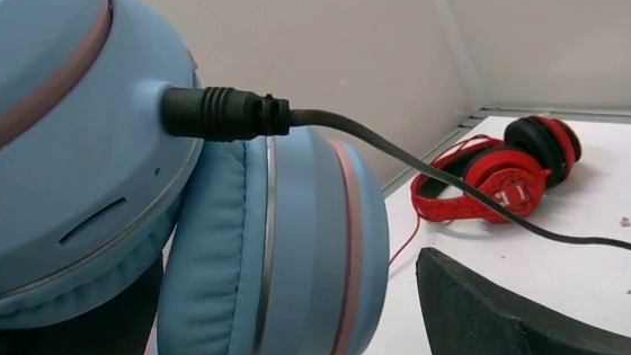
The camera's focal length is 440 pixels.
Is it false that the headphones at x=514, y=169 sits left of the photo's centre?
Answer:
yes
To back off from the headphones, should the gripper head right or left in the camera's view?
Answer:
left
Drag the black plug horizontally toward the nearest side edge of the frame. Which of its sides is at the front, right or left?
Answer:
left
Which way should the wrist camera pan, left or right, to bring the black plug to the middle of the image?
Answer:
left
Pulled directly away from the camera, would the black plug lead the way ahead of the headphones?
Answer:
no
